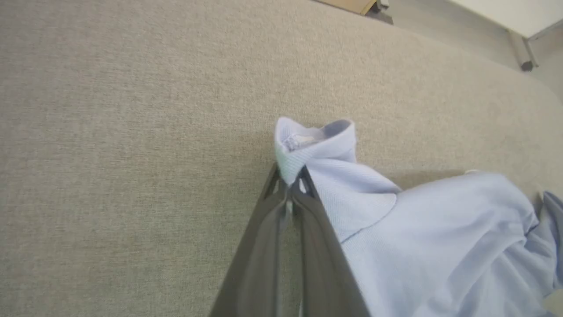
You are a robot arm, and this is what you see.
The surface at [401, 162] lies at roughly 0.230 m from the camera.
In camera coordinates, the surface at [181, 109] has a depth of 0.175 m.
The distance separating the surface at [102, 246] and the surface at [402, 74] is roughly 0.342 m.
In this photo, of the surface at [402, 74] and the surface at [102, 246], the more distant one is the surface at [402, 74].
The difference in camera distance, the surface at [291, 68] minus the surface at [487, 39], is -0.815 m.
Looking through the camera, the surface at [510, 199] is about 0.214 m away.
